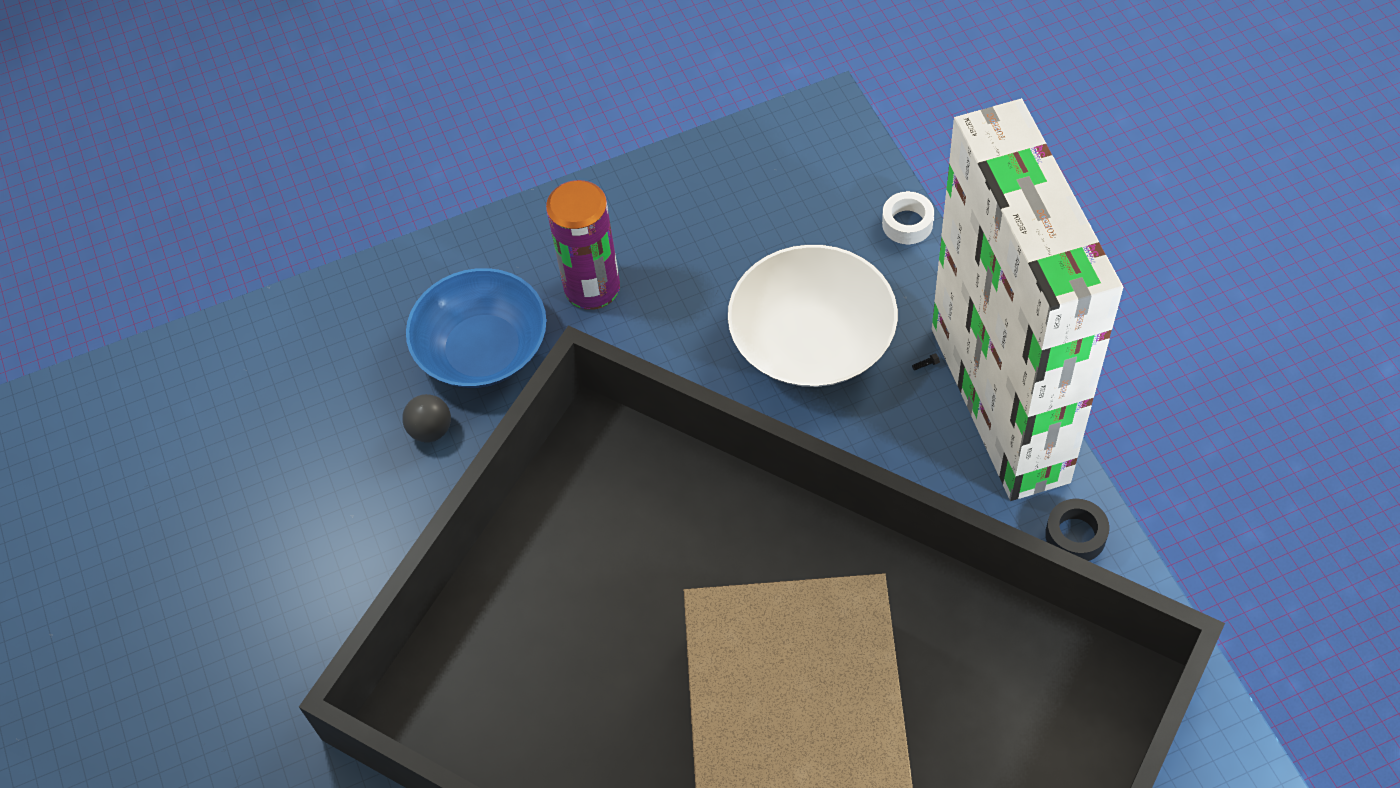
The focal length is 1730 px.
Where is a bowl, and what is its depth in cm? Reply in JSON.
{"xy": [812, 315], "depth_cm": 159.2}
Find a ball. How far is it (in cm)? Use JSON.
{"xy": [426, 418], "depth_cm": 151.6}
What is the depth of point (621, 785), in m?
1.37
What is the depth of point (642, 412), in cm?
154.6
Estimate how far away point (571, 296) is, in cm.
160.1
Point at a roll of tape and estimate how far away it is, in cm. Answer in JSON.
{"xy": [907, 204], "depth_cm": 164.5}
